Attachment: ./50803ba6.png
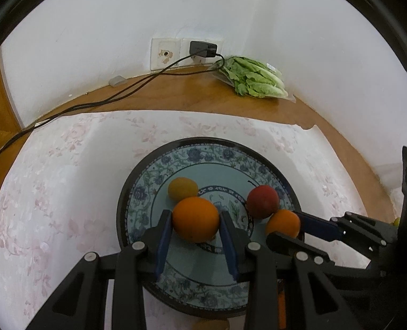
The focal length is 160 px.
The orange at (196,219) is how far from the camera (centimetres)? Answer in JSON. {"answer_cm": 10.4}
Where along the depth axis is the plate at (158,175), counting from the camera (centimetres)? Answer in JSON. {"answer_cm": 15.3}
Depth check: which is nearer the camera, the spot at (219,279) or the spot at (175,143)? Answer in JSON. {"answer": "spot at (219,279)"}
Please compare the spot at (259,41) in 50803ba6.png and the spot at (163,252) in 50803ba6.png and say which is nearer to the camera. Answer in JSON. {"answer": "spot at (163,252) in 50803ba6.png"}
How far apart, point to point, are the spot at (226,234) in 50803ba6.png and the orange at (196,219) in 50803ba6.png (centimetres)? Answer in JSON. {"answer_cm": 2.4}
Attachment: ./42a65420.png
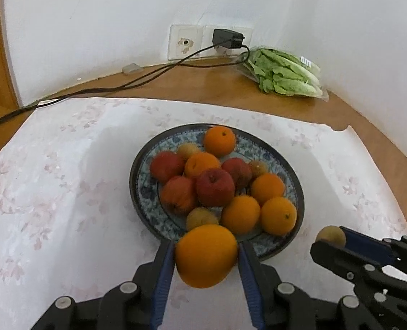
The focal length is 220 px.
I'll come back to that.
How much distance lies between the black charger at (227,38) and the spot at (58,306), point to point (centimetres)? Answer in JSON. {"answer_cm": 54.9}
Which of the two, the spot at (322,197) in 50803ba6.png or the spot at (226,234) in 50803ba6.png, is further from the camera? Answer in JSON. {"answer": "spot at (322,197) in 50803ba6.png"}
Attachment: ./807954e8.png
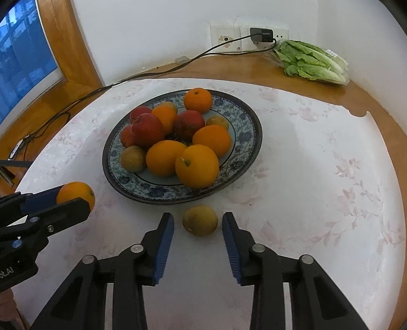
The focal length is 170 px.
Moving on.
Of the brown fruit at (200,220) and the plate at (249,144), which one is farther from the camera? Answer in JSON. {"answer": "plate"}
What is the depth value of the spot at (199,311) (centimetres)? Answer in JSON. {"answer_cm": 8.4}
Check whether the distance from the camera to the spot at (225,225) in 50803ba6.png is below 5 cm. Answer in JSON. {"answer": false}
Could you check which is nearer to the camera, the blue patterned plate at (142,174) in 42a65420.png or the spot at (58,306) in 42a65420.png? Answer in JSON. {"answer": "spot at (58,306) in 42a65420.png"}
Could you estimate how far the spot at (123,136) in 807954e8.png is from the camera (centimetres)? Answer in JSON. {"answer_cm": 16.2}
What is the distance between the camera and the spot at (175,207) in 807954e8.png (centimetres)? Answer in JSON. {"answer_cm": 13.8}
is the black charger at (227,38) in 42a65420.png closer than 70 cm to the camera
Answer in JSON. {"answer": true}
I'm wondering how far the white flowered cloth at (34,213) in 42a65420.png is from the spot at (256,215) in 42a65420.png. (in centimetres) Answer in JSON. {"answer_cm": 21.1}
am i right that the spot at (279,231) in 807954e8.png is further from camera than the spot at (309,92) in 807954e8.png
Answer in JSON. {"answer": false}
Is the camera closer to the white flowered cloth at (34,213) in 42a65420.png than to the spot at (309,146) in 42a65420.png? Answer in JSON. {"answer": true}
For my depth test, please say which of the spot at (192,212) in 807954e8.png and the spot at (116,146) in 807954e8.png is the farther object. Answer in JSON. {"answer": "spot at (116,146) in 807954e8.png"}
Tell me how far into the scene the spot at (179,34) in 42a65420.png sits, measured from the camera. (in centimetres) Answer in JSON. {"answer_cm": 44.4}
